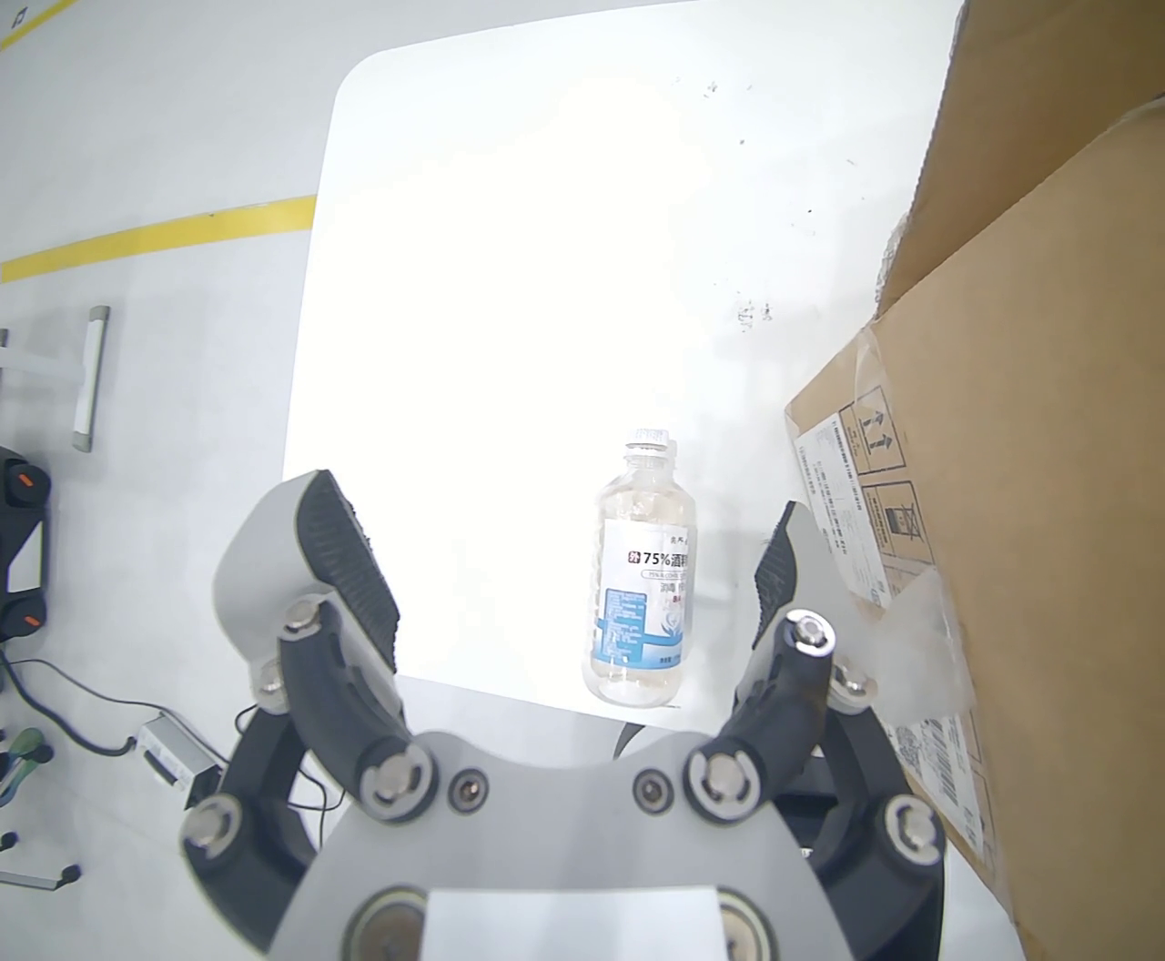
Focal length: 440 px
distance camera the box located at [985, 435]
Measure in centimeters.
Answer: approximately 11.4 cm
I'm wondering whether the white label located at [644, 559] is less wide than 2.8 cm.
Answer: no
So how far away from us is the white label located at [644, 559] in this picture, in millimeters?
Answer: approximately 268 mm
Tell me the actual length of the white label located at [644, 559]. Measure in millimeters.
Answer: approximately 89 mm
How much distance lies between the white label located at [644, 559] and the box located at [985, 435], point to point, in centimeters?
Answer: approximately 17.9 cm
